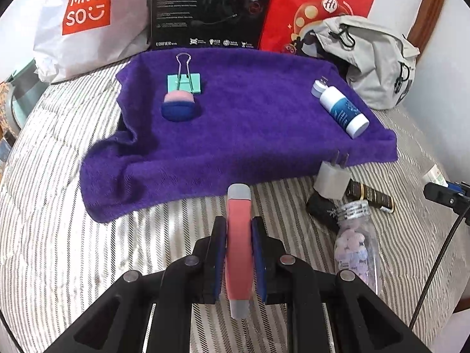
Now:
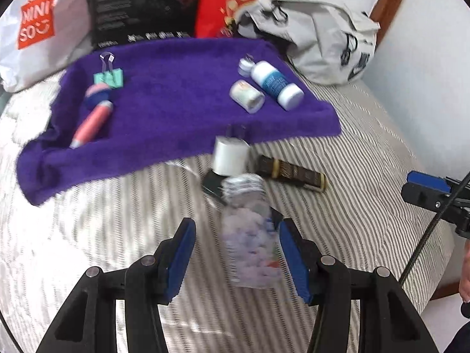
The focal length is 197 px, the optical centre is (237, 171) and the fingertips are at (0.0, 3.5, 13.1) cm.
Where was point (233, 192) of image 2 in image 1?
[352, 217]
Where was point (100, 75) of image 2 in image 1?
[175, 77]
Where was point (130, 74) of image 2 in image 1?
[206, 81]
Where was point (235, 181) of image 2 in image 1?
[350, 206]
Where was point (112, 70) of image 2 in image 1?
[189, 74]
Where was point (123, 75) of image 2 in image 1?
[200, 81]
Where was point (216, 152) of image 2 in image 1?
[323, 177]
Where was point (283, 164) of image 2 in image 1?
[366, 188]
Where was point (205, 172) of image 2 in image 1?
[308, 194]
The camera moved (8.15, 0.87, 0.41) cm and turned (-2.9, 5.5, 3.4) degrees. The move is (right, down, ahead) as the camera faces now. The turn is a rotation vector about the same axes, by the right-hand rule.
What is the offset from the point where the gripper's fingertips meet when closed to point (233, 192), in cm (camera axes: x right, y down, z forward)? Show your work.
Match in image 1: (352, 217)
Lens distortion: too large to triangulate
Depth by eye ≈ 13.9 cm
Right of the camera = (x − centre x) × depth / focal length = (233 − 237) × 13.9 / 197 = -0.3 cm
Down from the camera = (y − centre y) × depth / focal length = (192 − 171) × 13.9 / 197 = 1.5 cm
Offset = (right, down, depth) − fingertips = (-0.3, 1.5, 13.9) − (0.0, 3.5, 13.1) = (-0.3, -2.0, 0.8) cm
Between the fingers? maybe
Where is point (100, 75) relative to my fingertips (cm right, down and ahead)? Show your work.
Match in image 1: (175, 77)
Lens distortion: too large to triangulate
Depth by eye ≈ 19.7 cm
Right of the camera ≈ -18.8 cm
Down from the camera ≈ -13.2 cm
Offset = (right, down, depth) − fingertips = (-18.8, -13.2, 19.7) − (0.0, 3.5, 13.1) = (-18.8, -16.7, 6.6) cm
Between the fingers? no
